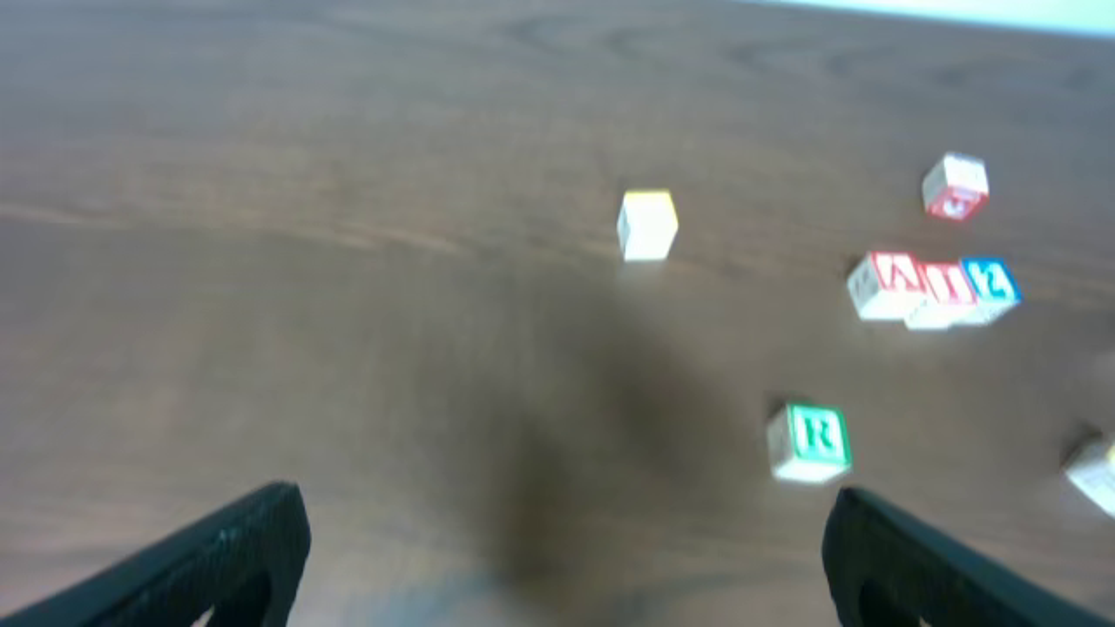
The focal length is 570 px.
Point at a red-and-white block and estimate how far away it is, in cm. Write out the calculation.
Location: (950, 303)
Endpoints: (942, 263), (942, 328)
Span in the image = 328 - 263 = 65 px
Actual span ≈ 4.2 cm
Depth = focal length * actual span / span in the image = 570 * 4.2 / 65 = 36.8 cm
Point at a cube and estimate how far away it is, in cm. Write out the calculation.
Location: (807, 432)
Endpoints: (769, 444), (847, 444)
Span in the image = 847 - 769 = 78 px
Actual span ≈ 3.8 cm
Depth = focal length * actual span / span in the image = 570 * 3.8 / 78 = 27.8 cm
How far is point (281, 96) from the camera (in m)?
0.42
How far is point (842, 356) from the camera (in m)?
0.35
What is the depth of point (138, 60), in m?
0.43
